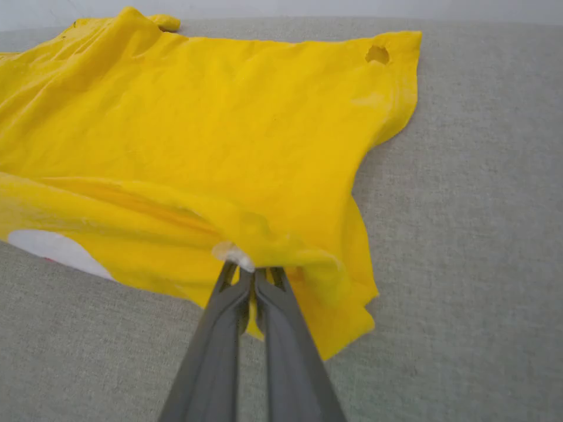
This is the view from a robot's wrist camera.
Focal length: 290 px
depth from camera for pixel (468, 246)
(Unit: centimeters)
~17.1 centimeters
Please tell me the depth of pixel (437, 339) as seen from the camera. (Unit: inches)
~5.9 inches
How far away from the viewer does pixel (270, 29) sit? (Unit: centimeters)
~30.3 centimeters
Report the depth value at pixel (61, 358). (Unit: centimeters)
~15.2 centimeters
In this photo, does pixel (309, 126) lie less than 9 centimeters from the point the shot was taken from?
No
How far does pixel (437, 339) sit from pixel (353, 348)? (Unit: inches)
~1.6 inches
